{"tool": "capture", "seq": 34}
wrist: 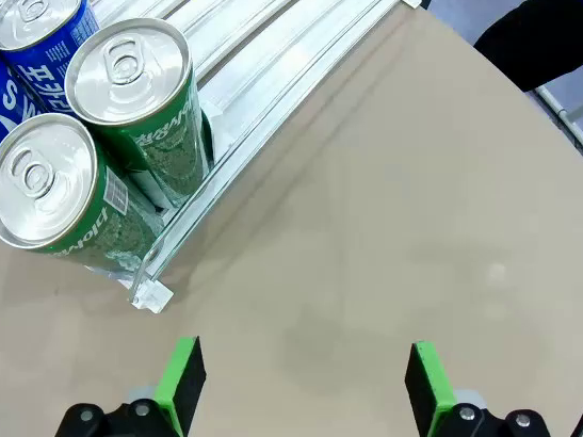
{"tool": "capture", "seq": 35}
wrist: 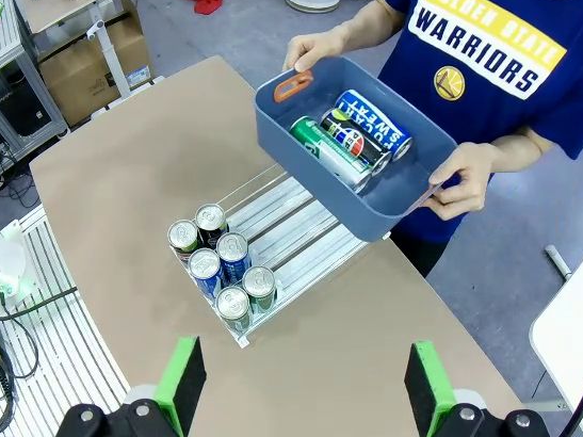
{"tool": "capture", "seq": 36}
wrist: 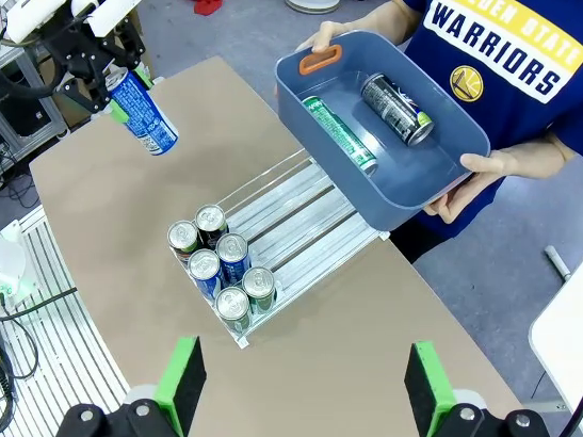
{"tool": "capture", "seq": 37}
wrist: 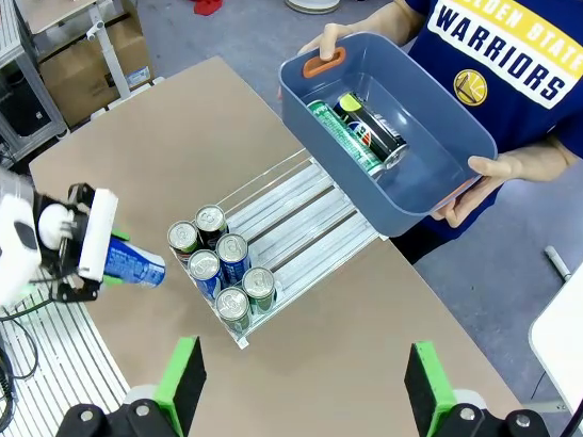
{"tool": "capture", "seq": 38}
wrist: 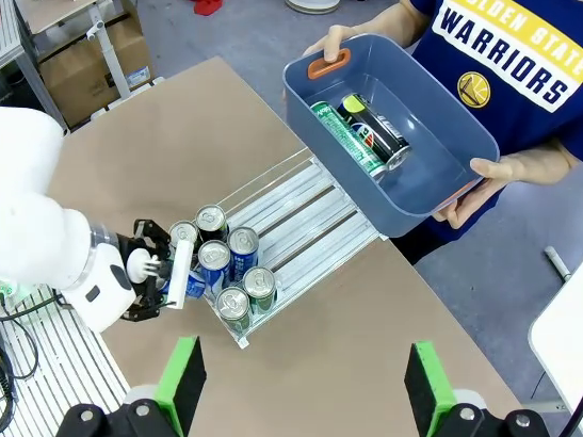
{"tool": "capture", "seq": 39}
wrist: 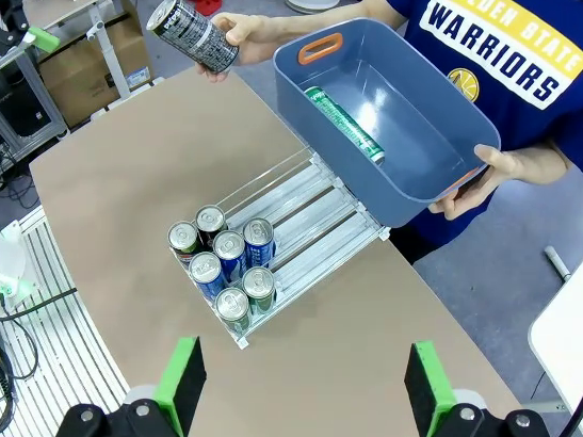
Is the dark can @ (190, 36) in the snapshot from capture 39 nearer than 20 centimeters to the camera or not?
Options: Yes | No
No
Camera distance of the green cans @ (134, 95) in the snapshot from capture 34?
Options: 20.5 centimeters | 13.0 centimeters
13.0 centimeters
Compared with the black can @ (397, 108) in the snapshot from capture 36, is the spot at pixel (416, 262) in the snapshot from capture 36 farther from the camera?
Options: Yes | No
Yes
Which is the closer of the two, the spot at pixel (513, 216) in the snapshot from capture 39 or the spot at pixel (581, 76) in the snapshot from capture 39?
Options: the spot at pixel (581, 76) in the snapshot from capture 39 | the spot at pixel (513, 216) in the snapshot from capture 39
the spot at pixel (581, 76) in the snapshot from capture 39
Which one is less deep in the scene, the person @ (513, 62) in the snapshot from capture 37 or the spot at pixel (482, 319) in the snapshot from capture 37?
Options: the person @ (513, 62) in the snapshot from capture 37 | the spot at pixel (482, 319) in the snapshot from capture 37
the person @ (513, 62) in the snapshot from capture 37
